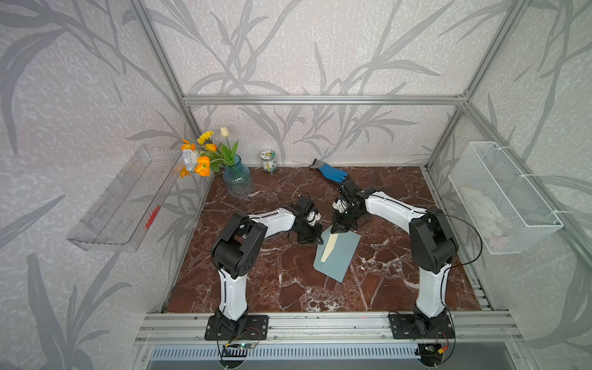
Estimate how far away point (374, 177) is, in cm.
118.9
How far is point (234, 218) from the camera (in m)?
0.55
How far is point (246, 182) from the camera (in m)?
1.05
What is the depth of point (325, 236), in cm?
95.5
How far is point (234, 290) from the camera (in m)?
0.57
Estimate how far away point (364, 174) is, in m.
1.20
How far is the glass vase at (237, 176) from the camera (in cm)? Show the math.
True span ≈ 11.7 cm
Edge pixels: (224, 180), (250, 173)
Span in the image = sqrt((250 - 224)^2 + (180 - 173)^2) = 27 px
Focal length ≈ 230 px
Distance = focal length * true span / span in the image = 230 * 11.7 / 27 = 99.7 cm
